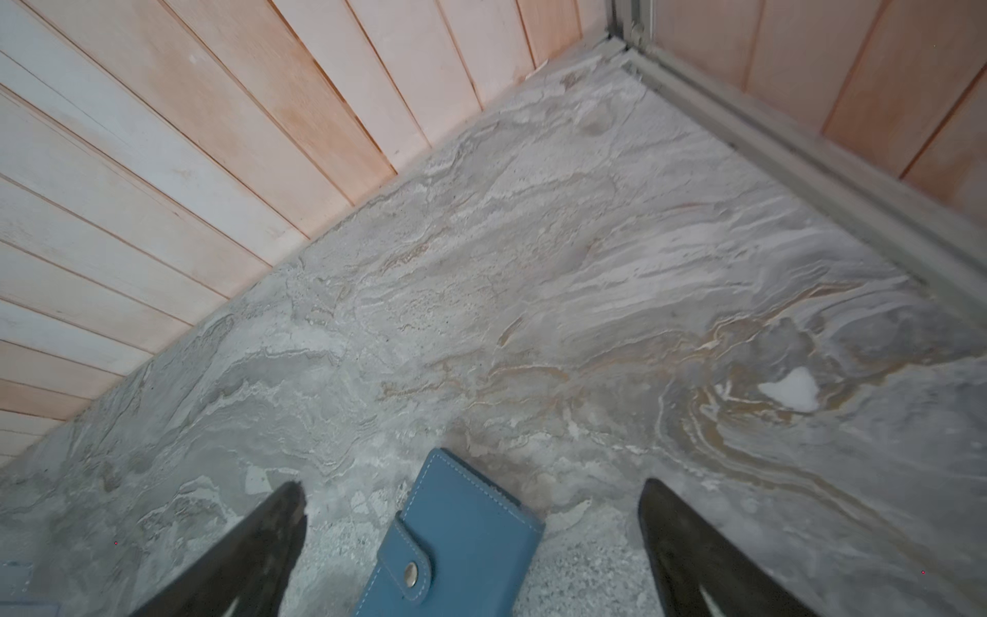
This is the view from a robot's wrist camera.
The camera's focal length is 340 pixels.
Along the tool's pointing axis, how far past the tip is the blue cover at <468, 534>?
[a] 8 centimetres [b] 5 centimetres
b
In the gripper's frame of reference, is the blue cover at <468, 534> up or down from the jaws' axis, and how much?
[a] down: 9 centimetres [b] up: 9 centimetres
a
